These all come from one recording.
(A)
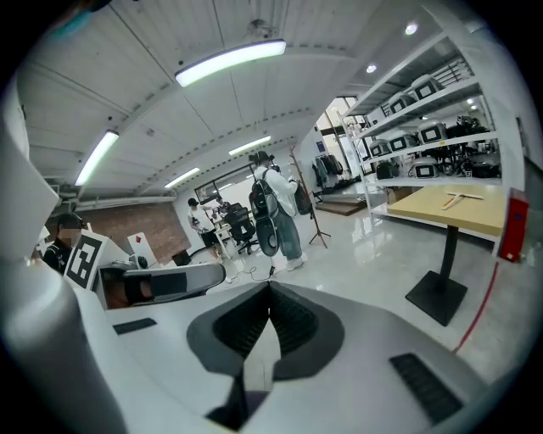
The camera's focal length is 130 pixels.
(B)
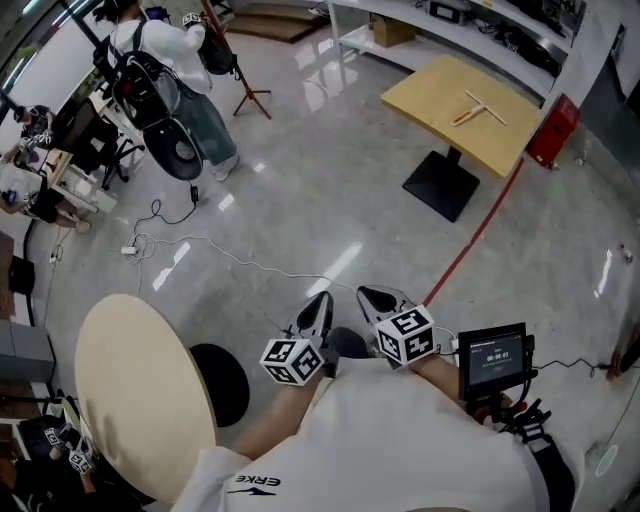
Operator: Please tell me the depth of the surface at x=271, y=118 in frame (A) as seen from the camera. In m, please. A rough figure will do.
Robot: 2.6
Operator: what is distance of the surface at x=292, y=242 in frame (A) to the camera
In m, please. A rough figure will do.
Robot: 1.5
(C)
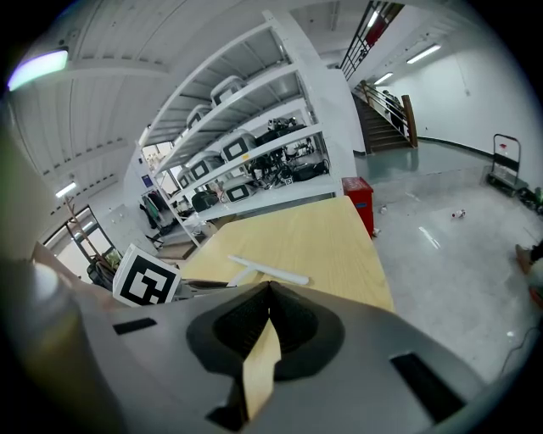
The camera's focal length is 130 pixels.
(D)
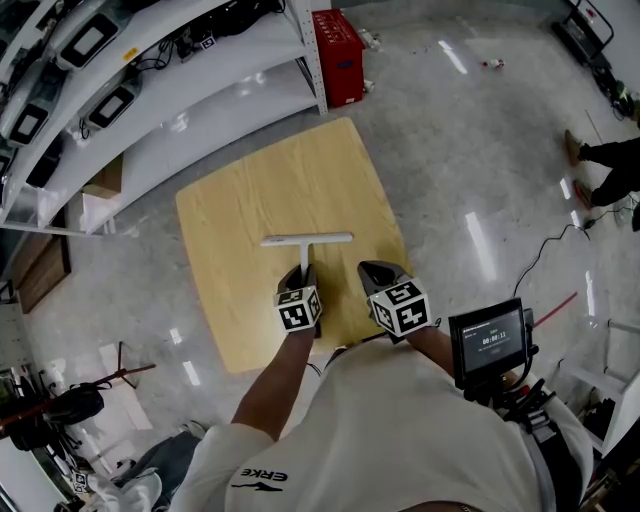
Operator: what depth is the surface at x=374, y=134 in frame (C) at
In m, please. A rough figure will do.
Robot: 2.1
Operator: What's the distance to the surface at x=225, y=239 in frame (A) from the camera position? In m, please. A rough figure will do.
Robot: 3.9
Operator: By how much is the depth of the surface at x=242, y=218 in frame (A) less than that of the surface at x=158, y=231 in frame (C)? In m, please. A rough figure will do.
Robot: 0.8
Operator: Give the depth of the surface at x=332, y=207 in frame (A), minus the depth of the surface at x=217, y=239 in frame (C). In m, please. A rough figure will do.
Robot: 2.8
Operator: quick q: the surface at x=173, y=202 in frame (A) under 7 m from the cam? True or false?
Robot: true
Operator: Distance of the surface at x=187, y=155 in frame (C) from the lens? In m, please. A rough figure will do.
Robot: 1.3
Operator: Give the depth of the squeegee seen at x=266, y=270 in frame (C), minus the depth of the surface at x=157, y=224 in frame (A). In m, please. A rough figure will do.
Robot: -2.9
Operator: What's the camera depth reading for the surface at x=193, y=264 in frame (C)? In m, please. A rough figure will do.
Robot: 0.4
